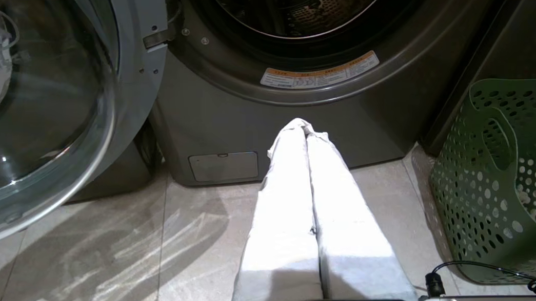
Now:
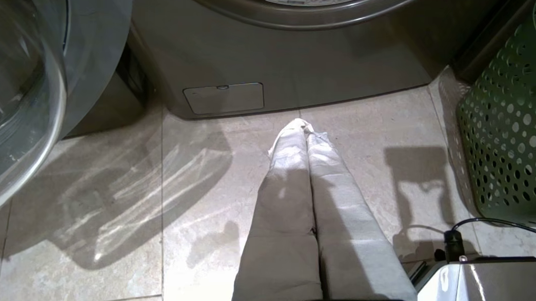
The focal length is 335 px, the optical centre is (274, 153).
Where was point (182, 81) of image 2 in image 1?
[189, 149]
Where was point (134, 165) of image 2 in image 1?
[137, 227]
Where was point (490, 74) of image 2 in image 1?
[449, 144]
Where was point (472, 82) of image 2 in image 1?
[438, 154]
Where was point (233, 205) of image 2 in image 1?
[227, 264]
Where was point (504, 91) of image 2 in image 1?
[460, 156]
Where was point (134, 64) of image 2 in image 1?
[146, 139]
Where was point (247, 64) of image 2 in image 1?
[245, 134]
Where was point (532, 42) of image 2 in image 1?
[473, 115]
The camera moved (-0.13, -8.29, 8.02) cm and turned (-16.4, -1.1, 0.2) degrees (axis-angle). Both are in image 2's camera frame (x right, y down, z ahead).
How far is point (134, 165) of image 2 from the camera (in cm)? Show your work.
In image 1: (137, 227)
Lens distortion: small
Corrected for the turn = (137, 227) rotated by (16.4, 1.1, -0.2) degrees = (147, 130)
Shift in y = 130 - 165 = -35 px
Pixels from centre = 130 - 153 = -23 px
Depth = (focal length * move down - pixels from centre * move ahead) / shift = (335 * (-8.29) - (-23) * 8.02) / (-35) = (-2777.15 - (-184.46)) / (-35) = -2592.69 / (-35) = 74.1 cm
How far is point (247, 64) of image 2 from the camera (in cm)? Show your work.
In image 1: (245, 134)
Lens distortion: small
Corrected for the turn = (245, 134) rotated by (16.4, 1.1, -0.2) degrees = (250, 34)
Shift in y = 34 - 64 = -30 px
Pixels from centre = 34 - 153 = -119 px
Depth = (focal length * move down - pixels from centre * move ahead) / shift = (335 * (-8.29) - (-119) * 8.02) / (-30) = (-2777.15 - (-954.38)) / (-30) = -1822.77 / (-30) = 60.8 cm
